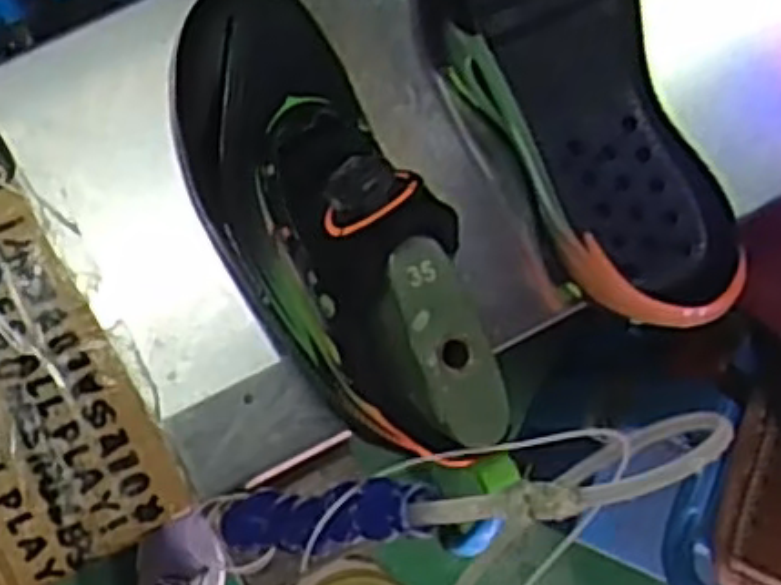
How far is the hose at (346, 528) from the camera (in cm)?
45.1
